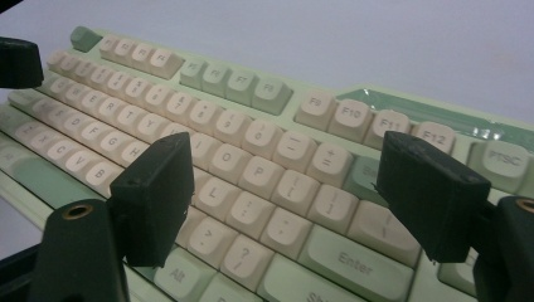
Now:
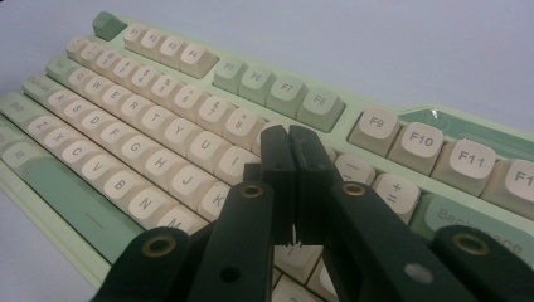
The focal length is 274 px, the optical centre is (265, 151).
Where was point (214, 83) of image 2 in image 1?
[181, 82]
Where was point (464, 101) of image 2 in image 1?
[404, 82]
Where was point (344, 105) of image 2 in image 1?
[291, 90]
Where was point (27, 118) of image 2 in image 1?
[14, 126]
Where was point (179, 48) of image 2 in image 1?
[148, 54]
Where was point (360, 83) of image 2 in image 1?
[315, 74]
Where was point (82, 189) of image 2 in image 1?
[67, 181]
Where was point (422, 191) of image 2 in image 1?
[353, 155]
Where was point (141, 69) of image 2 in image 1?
[115, 75]
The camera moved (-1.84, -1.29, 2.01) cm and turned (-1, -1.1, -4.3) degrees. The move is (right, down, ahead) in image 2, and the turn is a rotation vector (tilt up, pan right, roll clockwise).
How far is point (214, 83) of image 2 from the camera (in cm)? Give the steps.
Same point in image 1: (181, 82)
Lens distortion: small
Corrected for the turn = (181, 82) rotated by (1, 1.1, 4.3) degrees = (192, 71)
Shift in x = 192 - 214 = -22 px
Pixels from centre = 192 - 265 = -73 px
Depth = (focal length * move right - pixels from centre * move ahead) / shift = (274 * (-1.84) - (-73) * 2.01) / (-22) = (-504.16 - (-146.73)) / (-22) = -357.43 / (-22) = 16.2 cm
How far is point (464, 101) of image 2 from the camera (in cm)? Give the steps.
Same point in image 1: (404, 82)
Lens distortion: small
Corrected for the turn = (404, 82) rotated by (1, 1.1, 4.3) degrees = (416, 87)
Shift in x = 416 - 464 = -48 px
Pixels from centre = 416 - 265 = 151 px
Depth = (focal length * move right - pixels from centre * move ahead) / shift = (274 * (-1.84) - 151 * 2.01) / (-48) = (-504.16 - 303.51) / (-48) = -807.67 / (-48) = 16.8 cm
